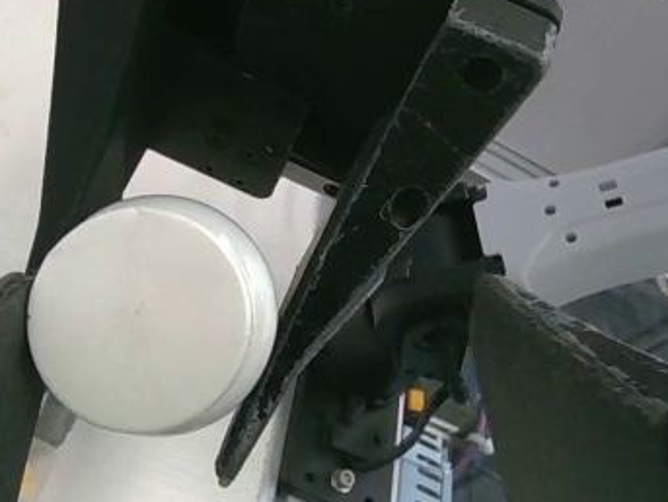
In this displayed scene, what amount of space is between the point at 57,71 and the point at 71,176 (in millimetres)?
23

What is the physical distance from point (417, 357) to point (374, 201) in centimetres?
26.3

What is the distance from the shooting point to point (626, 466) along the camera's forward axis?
90mm

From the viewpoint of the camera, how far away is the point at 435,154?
15.7 cm

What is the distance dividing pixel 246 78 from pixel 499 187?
0.25 meters

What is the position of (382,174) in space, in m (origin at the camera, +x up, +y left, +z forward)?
(0.016, -0.010, 0.161)

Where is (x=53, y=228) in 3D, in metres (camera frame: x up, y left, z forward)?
(0.005, 0.063, 0.165)

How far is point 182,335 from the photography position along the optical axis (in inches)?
5.13

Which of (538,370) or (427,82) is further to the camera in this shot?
(427,82)

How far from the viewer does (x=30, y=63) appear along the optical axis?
0.50m

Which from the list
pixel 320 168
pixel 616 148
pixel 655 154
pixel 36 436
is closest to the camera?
pixel 320 168

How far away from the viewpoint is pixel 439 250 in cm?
40.0

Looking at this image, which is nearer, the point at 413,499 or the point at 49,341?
the point at 49,341

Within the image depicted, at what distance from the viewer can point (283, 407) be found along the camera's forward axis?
0.47 meters

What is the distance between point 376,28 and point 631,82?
0.58m

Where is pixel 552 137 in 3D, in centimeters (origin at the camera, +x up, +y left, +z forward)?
(10.7, -20.1, 72.6)

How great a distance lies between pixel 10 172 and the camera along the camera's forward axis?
447 mm

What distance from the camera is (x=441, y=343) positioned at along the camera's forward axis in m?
0.41

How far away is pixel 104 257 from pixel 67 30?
0.180ft

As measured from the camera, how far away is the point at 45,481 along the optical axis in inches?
14.52

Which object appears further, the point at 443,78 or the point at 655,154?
the point at 655,154

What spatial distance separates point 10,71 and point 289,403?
284 millimetres

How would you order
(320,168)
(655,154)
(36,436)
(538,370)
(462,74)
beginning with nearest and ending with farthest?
(538,370) < (462,74) < (320,168) < (36,436) < (655,154)
